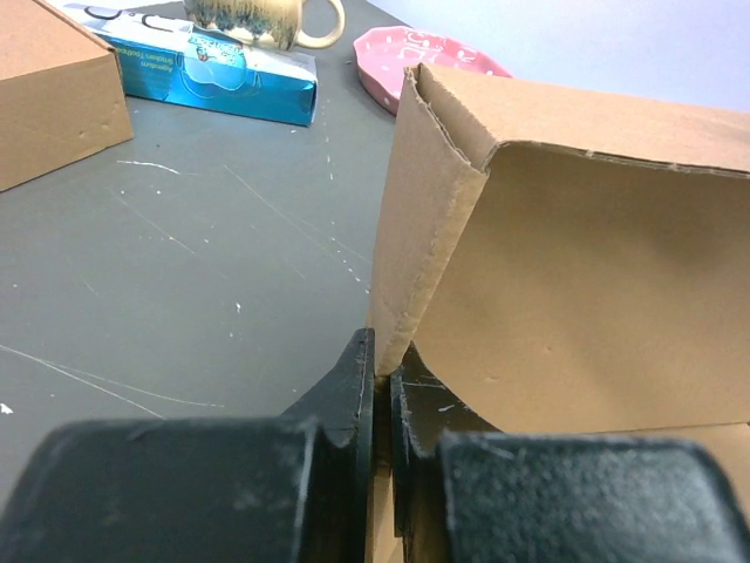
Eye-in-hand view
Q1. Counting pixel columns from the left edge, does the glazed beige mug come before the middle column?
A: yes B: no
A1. A

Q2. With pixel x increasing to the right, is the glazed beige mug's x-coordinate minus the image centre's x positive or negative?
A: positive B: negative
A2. B

